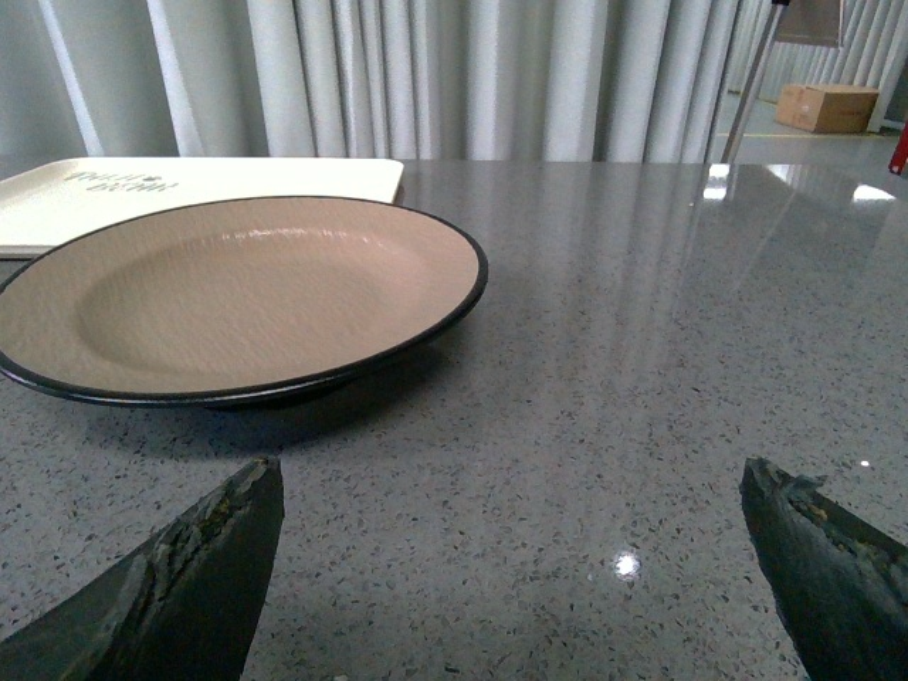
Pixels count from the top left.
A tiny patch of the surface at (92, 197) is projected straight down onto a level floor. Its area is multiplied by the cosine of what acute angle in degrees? About 3°.
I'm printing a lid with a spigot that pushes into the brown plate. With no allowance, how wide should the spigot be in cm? About 20.6 centimeters.
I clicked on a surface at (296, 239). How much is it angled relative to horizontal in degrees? About 32°.
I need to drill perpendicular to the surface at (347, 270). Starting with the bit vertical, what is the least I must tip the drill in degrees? About 13°.
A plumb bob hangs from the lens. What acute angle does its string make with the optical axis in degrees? About 60°.
